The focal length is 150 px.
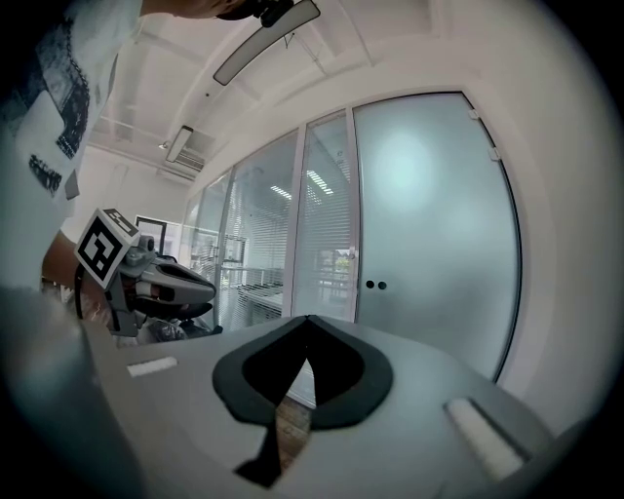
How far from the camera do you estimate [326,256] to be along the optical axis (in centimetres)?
82.9

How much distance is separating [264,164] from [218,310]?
1593mm

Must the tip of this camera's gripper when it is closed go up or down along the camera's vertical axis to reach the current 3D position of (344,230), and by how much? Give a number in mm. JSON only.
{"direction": "up", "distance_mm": 130}

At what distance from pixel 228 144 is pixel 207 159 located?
3.291 feet

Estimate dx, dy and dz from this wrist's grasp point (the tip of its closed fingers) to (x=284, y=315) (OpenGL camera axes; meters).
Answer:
(-0.171, -0.413, -0.802)

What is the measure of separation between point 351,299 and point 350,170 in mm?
731

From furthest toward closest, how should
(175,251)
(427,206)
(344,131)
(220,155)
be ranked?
(175,251)
(220,155)
(344,131)
(427,206)

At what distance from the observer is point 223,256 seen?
4.661 ft

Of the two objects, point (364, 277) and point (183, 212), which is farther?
point (183, 212)

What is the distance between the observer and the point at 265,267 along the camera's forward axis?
3.479 ft

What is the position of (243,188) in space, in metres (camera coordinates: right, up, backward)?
(-0.699, 0.576, -1.389)

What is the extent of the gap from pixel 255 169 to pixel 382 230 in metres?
1.29

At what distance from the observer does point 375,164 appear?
2.453ft

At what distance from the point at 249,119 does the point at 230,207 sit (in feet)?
4.73

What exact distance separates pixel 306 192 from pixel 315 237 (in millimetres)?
318

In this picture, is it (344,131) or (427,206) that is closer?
(427,206)

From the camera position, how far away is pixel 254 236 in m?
1.17

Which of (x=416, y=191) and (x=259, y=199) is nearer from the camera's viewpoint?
(x=416, y=191)

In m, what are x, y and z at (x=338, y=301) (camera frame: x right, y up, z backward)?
(0.147, -0.307, -0.755)

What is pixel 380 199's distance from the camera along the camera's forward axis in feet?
2.36

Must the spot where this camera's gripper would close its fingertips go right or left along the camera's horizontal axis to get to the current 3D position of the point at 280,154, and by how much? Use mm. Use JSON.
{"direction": "left", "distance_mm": 261}

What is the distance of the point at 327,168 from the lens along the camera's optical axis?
0.90 meters

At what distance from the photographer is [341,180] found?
0.83 m

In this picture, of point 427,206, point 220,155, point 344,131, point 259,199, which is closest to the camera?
point 427,206

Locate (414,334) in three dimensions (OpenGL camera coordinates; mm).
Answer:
(484, -423, -543)

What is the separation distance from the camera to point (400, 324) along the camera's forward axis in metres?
0.59

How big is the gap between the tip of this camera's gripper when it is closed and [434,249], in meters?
0.73
